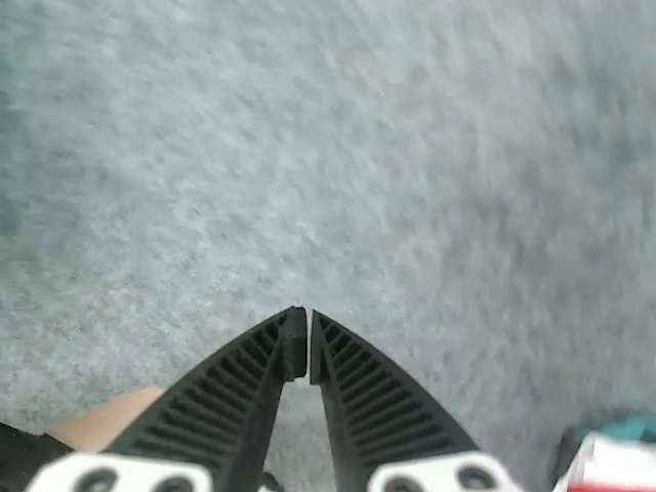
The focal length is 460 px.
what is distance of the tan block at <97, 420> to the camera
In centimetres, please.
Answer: Approx. 24.3 cm.
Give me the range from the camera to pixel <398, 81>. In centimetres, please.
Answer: Approx. 20.8 cm.
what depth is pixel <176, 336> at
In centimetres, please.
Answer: Approx. 23.5 cm.
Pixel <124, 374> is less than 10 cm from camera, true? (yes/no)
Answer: No.
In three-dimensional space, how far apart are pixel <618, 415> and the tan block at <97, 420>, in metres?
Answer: Approx. 0.287 m.
